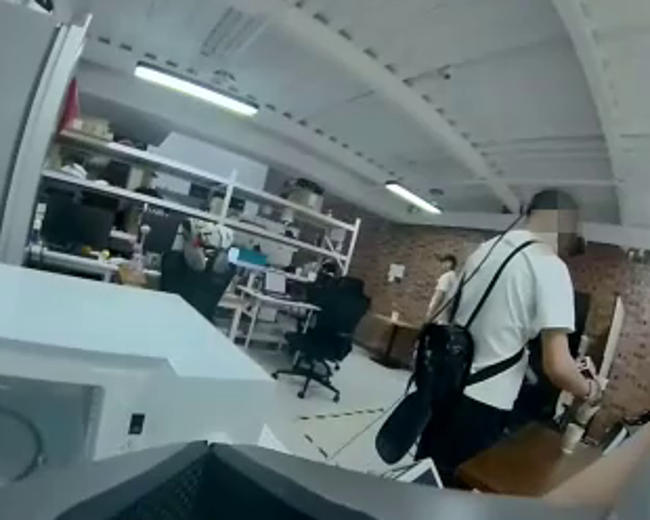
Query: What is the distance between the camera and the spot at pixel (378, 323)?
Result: Depth: 505 centimeters.
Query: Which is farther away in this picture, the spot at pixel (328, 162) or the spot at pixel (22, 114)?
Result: The spot at pixel (328, 162) is deeper.
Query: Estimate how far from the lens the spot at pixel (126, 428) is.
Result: It's 20 centimeters away.
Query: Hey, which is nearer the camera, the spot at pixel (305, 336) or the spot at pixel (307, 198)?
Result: That's the spot at pixel (305, 336).
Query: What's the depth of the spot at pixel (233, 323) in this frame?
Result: Roughly 243 centimeters.
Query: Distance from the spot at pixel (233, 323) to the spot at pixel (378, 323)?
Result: Around 308 centimeters.
